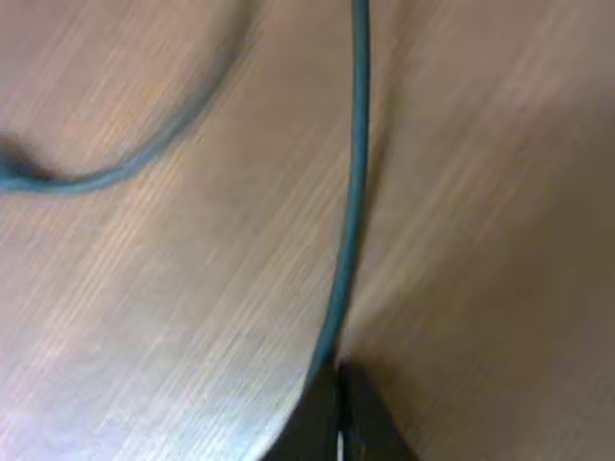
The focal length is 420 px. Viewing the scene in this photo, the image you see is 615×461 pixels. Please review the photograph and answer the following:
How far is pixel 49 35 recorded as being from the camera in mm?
134

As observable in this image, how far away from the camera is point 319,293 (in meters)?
0.10

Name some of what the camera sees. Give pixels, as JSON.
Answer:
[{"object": "thin dark cable", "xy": [354, 192]}]

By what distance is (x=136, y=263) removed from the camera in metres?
0.12

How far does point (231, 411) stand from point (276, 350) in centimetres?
1.9

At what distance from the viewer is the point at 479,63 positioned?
9.5cm

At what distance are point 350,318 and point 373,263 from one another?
14mm

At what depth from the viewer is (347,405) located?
0.07m

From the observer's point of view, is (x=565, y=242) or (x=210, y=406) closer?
(x=565, y=242)

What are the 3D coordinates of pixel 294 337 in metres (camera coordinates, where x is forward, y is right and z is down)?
(0.098, -0.003, 0.025)

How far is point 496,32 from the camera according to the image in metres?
0.09

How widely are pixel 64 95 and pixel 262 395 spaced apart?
0.11 meters

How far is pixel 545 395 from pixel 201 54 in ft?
0.39

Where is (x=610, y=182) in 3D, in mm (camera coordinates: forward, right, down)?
(80, 63, -10)

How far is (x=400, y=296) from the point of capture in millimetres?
93

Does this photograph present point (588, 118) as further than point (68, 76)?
No

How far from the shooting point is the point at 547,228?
3.29 inches

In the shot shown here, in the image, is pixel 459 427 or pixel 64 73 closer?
pixel 459 427
